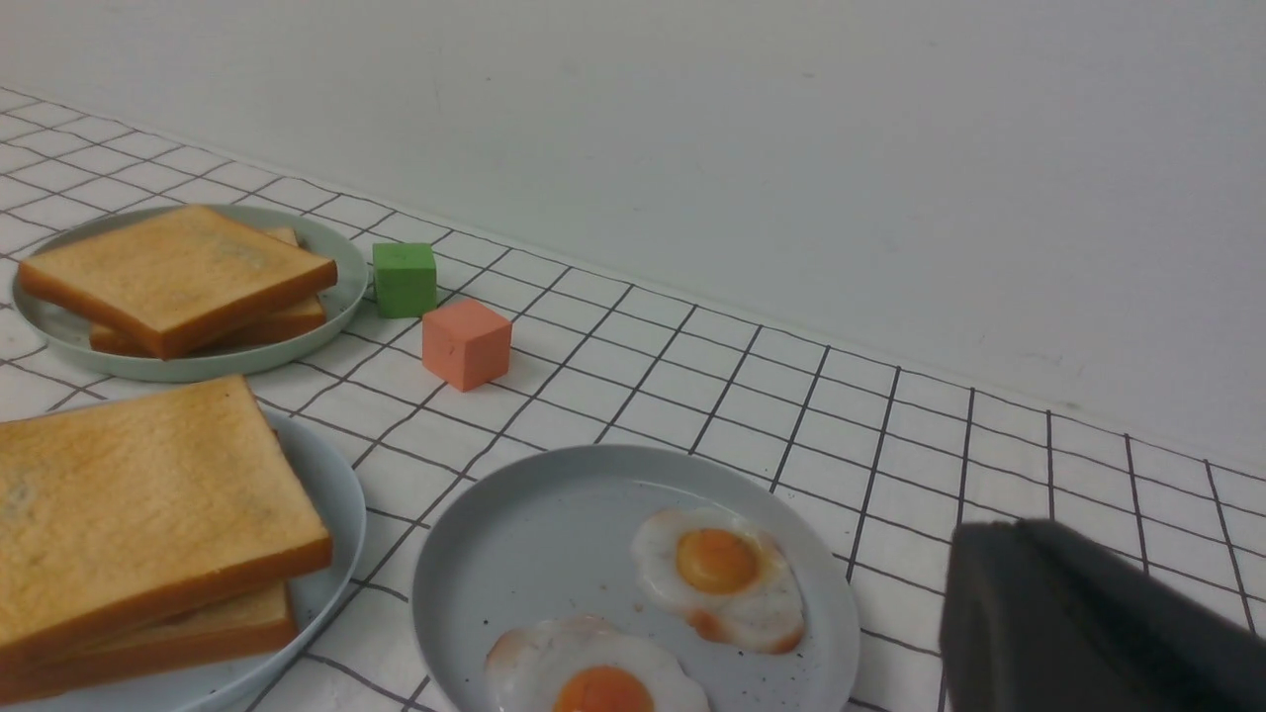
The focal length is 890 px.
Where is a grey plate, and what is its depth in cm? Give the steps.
Location: (534, 535)
Opposite edges: (413, 578), (845, 578)
Size in the image = 845 - 413 = 432 px
Real size ≈ 18.8 cm
Distance = focal length * real size / size in the image = 890 * 18.8 / 432 = 38.7 cm
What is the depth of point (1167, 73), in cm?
47.2
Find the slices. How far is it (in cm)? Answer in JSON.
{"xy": [139, 504], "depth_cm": 34.8}
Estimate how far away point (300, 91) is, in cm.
67.5
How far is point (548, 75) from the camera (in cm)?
59.7
